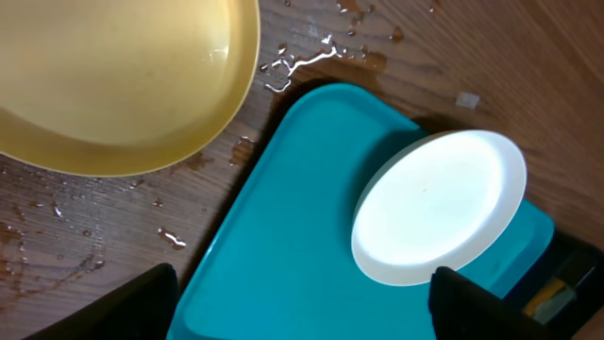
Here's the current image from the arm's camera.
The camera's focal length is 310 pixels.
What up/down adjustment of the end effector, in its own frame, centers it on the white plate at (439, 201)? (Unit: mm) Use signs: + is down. 100
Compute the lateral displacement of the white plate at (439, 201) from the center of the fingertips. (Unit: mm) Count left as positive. -143
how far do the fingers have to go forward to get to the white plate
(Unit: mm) 206
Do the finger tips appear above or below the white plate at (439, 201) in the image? below
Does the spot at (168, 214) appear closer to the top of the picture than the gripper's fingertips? yes
